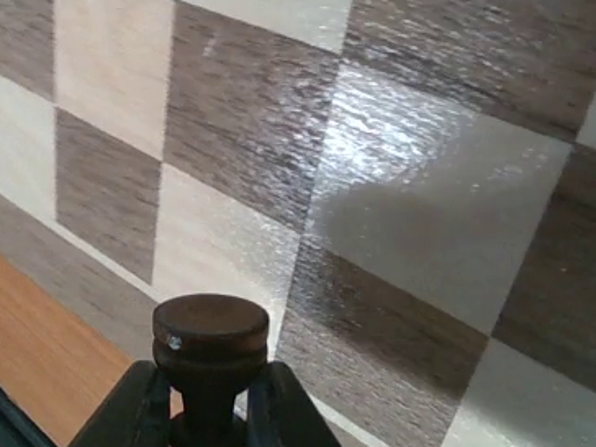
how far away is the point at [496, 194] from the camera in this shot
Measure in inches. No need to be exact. Around 3 inches.
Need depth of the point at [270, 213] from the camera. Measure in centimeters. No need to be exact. 11 centimeters, roughly.
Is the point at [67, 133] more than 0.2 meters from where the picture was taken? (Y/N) N
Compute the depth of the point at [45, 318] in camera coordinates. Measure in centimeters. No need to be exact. 21 centimeters, roughly.
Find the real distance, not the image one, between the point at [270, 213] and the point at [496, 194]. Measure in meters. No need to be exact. approx 0.04 meters
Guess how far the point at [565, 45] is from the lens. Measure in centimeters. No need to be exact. The depth is 7 centimeters.
